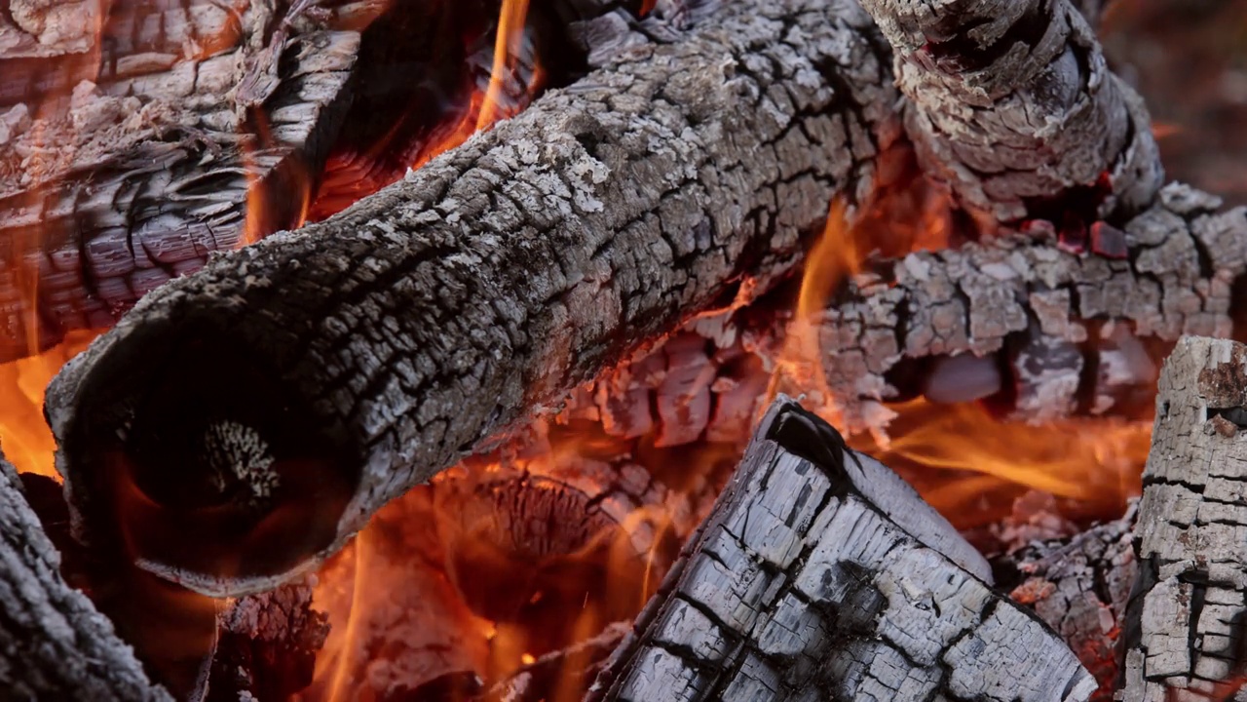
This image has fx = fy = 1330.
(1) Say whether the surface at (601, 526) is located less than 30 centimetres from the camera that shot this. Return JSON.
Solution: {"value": false}
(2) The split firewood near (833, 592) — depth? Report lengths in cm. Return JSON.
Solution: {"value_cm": 36.9}
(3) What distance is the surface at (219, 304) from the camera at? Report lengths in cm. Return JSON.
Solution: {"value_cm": 32.1}
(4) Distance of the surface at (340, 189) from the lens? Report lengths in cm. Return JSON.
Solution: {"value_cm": 47.9}
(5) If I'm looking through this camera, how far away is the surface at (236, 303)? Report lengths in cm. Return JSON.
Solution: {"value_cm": 32.2}
